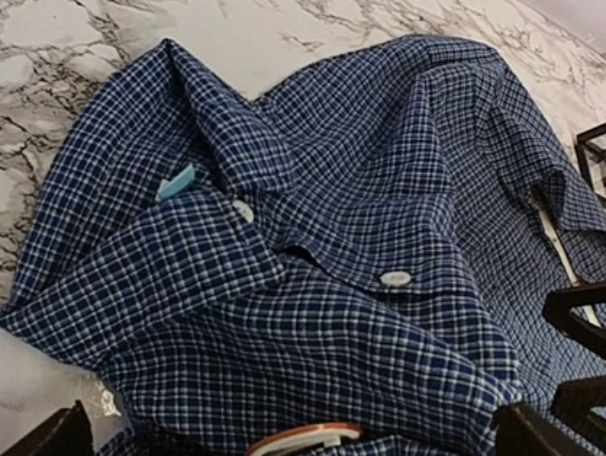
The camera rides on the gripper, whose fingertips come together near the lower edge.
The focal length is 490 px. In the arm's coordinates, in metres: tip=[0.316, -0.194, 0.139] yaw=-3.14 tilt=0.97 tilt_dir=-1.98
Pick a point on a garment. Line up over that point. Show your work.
Garment: pixel (399, 157)
Where the gripper would land: (168, 417)
Error right in the picture ~ 0.135 m
Error up in the picture ~ 0.147 m
Picture right, in the arm's axes = (cos(yaw), sin(yaw)) = (cos(-3.14), sin(-3.14)) = (-1.000, -0.002)
Picture up, in the arm's axes = (-sin(yaw), cos(yaw)) = (0.002, -1.000)
Move = error right * picture right + error up * picture up = 0.135 * (-1.000, -0.002) + 0.147 * (0.002, -1.000) = (-0.135, -0.147) m
Target = tip + move = (0.316, -0.194) + (-0.135, -0.147) = (0.181, -0.341) m
Distance to move = sqrt((-0.135)**2 + (-0.147)**2) = 0.200 m
Lined up already (within 0.02 m)? 0.200 >= 0.02, so no
